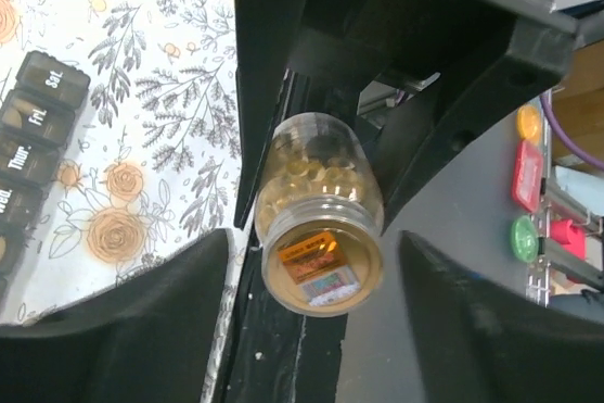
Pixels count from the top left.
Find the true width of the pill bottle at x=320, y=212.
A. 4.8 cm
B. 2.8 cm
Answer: A
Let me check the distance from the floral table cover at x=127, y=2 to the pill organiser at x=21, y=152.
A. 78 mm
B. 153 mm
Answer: B
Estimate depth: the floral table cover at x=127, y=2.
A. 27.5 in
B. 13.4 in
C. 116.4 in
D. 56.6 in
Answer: B
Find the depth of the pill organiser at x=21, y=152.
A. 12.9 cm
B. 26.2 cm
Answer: B
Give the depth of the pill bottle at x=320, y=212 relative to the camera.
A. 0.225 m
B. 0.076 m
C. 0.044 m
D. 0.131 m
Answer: D
